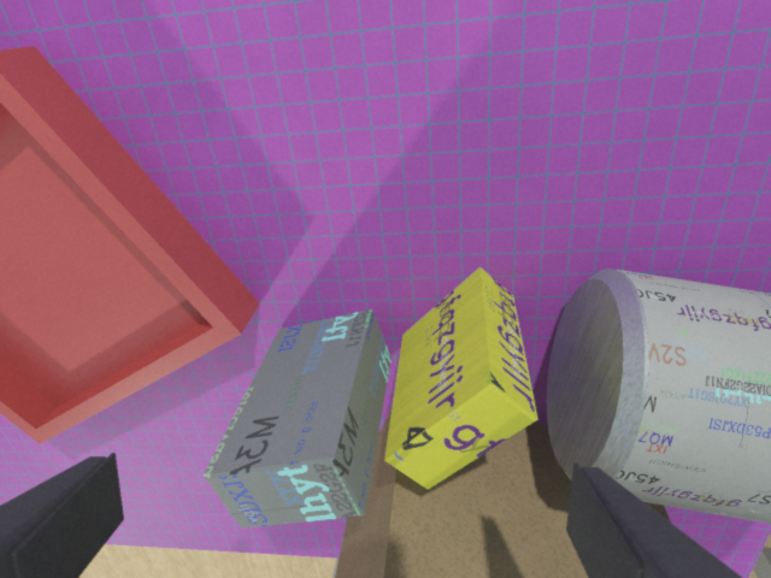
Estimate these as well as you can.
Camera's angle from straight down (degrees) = 31°
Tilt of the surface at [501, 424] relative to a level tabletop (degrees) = 0°
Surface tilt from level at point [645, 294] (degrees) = 83°
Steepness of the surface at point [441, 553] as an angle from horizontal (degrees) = 90°
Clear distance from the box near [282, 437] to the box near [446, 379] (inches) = 0.3 in
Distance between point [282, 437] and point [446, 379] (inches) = 2.2 in
